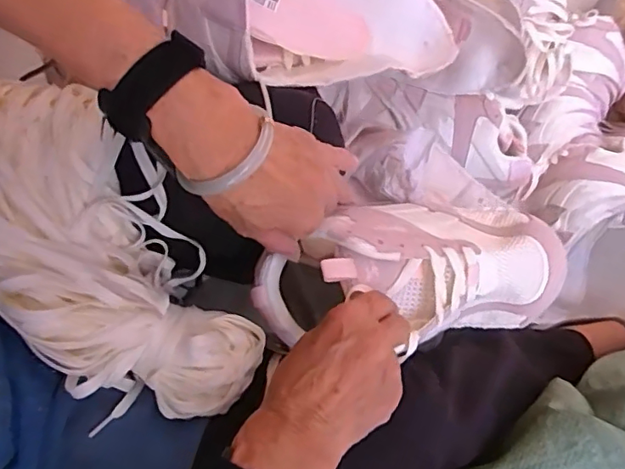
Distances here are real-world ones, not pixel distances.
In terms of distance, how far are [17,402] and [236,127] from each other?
224mm

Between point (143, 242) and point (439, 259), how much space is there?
0.216m

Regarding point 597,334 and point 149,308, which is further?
point 597,334

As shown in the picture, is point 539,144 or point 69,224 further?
point 539,144

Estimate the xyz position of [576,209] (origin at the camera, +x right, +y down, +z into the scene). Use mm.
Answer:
(313, -30, 672)

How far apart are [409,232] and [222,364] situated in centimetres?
16.8

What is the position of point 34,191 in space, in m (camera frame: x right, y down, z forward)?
(-0.192, -0.030, 0.367)

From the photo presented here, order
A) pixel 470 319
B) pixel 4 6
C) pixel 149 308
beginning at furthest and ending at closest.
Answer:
pixel 470 319
pixel 149 308
pixel 4 6

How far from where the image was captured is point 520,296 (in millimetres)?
432

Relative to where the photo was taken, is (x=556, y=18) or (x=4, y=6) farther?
(x=556, y=18)

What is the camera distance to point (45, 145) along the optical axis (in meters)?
0.373

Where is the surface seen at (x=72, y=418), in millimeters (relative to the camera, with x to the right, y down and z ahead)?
(-163, 125, 363)

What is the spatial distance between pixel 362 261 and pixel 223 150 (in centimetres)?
13.8

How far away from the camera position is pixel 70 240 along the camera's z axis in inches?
14.34

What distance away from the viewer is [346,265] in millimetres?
389

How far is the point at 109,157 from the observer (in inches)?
15.01

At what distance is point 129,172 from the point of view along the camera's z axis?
1.229 feet

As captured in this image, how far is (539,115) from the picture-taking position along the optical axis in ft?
2.459

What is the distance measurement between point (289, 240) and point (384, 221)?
83 mm

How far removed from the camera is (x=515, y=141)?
66.9 cm

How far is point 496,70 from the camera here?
60.3 cm

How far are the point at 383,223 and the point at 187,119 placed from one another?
0.182 m

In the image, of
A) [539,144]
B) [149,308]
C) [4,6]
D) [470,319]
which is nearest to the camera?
[4,6]
